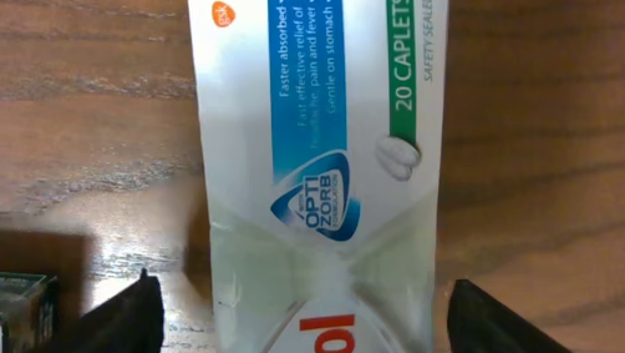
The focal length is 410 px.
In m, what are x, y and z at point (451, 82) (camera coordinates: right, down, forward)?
(0.037, -0.025, 0.108)

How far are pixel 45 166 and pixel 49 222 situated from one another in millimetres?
15

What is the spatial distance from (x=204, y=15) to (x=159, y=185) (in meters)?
0.052

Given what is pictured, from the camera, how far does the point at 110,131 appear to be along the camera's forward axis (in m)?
0.103

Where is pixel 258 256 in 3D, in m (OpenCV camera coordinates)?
(-0.010, 0.015, 0.078)

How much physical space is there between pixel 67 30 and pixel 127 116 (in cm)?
2.5

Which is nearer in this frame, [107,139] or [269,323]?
[269,323]

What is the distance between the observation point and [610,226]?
0.393 ft

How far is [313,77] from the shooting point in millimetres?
72

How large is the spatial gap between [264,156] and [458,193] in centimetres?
6.4

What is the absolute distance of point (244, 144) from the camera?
74mm

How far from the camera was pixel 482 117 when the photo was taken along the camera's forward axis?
0.363 feet

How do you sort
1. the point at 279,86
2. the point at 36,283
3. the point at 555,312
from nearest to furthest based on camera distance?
the point at 279,86 < the point at 36,283 < the point at 555,312

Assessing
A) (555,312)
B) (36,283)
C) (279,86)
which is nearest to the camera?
(279,86)

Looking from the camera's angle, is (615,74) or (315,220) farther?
(615,74)

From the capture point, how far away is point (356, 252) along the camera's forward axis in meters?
0.079

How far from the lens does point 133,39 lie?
0.100 metres

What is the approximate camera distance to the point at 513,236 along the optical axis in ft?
0.386

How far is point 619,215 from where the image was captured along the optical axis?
120 millimetres

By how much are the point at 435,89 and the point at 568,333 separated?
9.7cm

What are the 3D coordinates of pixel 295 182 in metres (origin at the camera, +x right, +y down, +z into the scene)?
(-0.003, 0.001, 0.075)

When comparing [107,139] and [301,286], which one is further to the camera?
[107,139]
